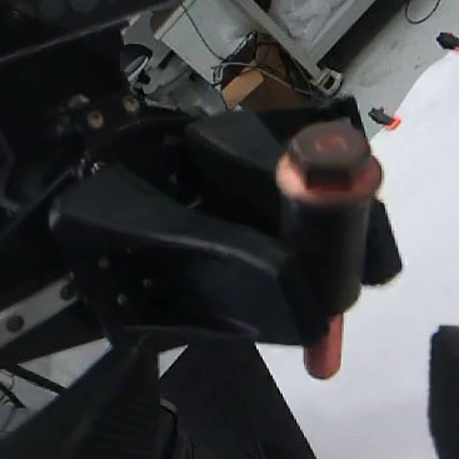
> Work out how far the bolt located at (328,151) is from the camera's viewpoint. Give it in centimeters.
It's 11.3 cm away.
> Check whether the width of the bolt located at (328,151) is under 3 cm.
Yep.
